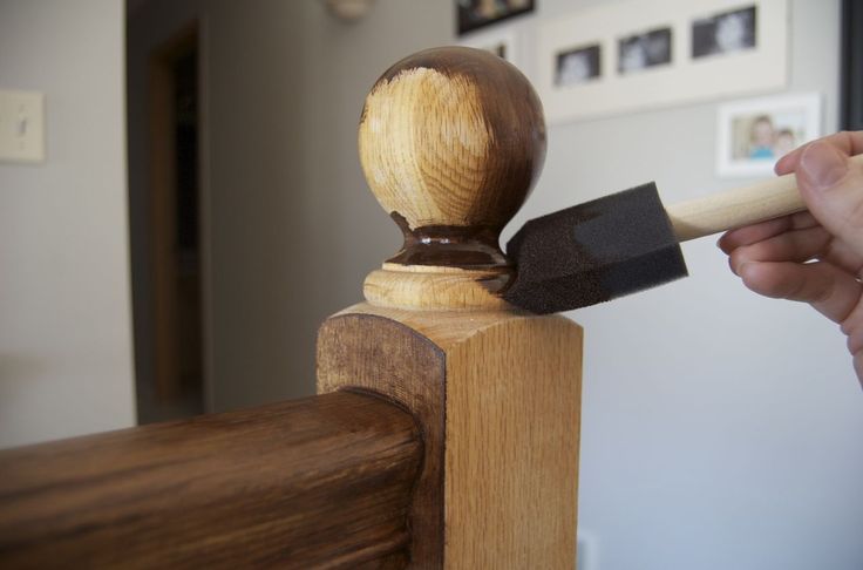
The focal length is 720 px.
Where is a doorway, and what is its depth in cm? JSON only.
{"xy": [176, 235], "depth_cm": 282.7}
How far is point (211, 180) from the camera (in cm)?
217.6
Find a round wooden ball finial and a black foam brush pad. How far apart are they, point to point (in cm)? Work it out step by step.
Round wooden ball finial: pixel (450, 169), depth ≈ 29.8 cm
Black foam brush pad: pixel (595, 253), depth ≈ 32.0 cm
Difference in the image plane ≈ 7.3 cm
Depth difference = 32.0 - 29.8 = 2.2 cm
Distance = √(difference in the image plane² + depth difference²) = √(7.3² + 2.2²) = 7.6 cm
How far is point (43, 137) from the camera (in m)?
0.818
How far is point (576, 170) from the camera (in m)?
1.075
